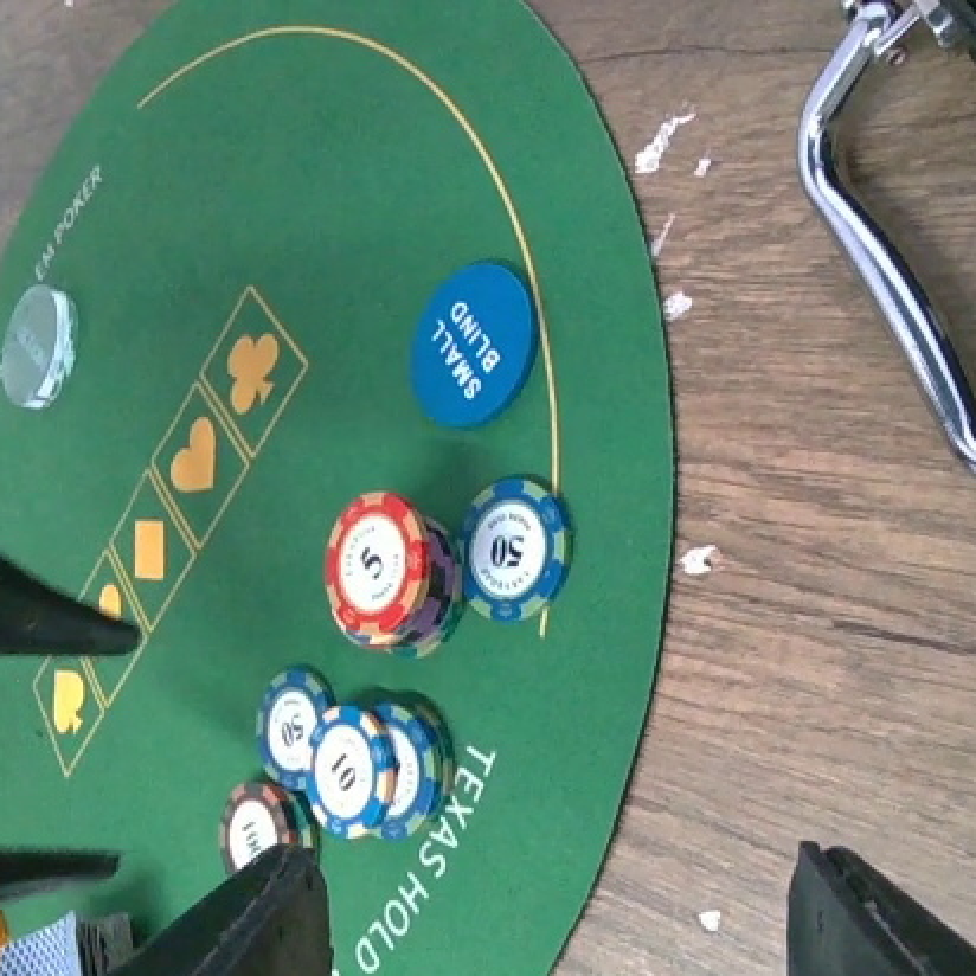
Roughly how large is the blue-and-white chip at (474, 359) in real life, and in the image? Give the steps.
True span: about 5.0 cm
Edge pixels: (474, 264), (474, 425)
Apparent span = 425 - 264 = 161 px
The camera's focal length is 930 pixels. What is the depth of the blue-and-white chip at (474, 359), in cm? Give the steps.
Depth = focal length * true span / apparent span = 930 * 5.0 / 161 = 28.9 cm
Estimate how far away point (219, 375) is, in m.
0.361
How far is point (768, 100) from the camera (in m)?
0.228
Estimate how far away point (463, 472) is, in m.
0.276
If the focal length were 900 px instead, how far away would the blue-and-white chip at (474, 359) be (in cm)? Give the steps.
Depth = focal length * true span / apparent span = 900 * 5.0 / 161 = 28.0 cm
